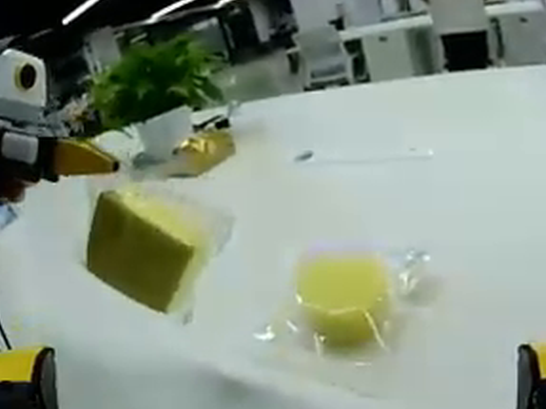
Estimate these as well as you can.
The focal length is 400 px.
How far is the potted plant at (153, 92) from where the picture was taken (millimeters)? About 933 mm.
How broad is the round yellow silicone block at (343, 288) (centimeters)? Roughly 7.3 cm.
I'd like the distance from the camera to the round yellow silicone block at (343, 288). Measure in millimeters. Close to 320 mm.
